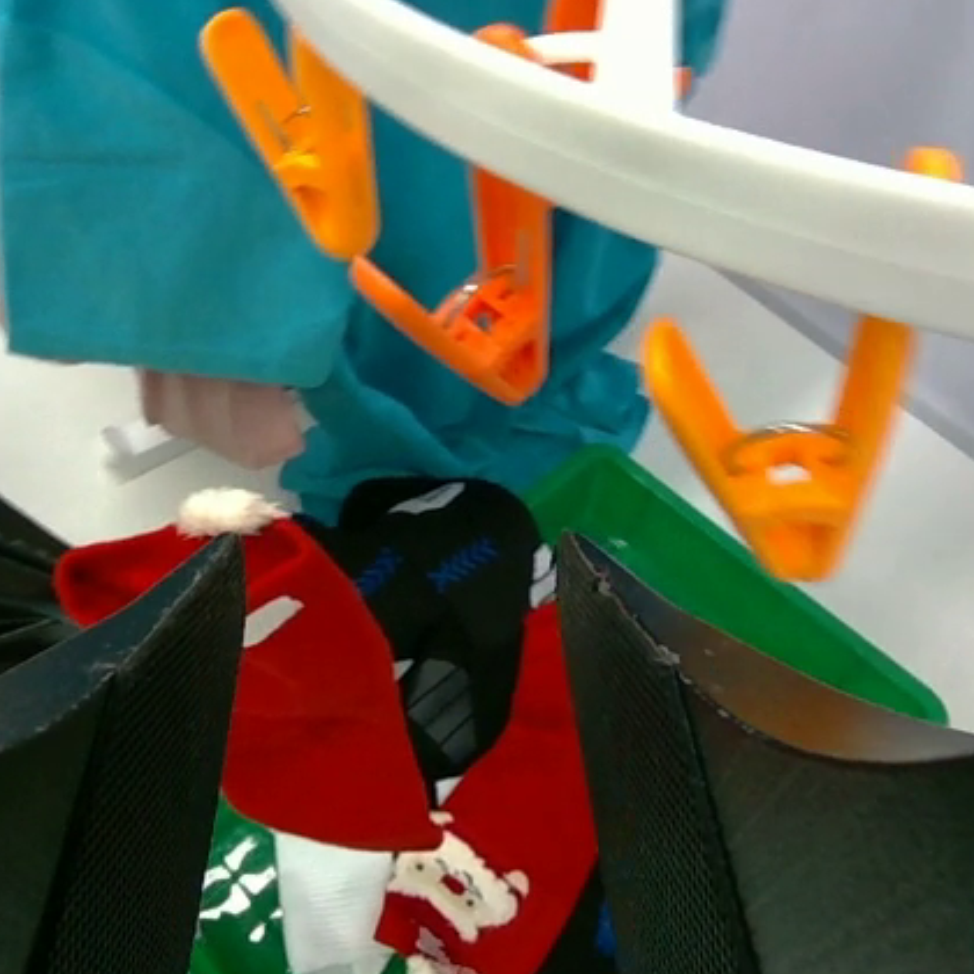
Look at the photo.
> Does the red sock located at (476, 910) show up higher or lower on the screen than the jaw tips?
The red sock located at (476, 910) is lower in the picture.
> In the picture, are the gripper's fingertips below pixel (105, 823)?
No.
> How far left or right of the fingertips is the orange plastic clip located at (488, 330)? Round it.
Approximately 0.02 m right.
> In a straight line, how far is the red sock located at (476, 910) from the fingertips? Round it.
About 0.35 m.
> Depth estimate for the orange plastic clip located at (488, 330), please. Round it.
The camera is 0.19 m from the orange plastic clip located at (488, 330).
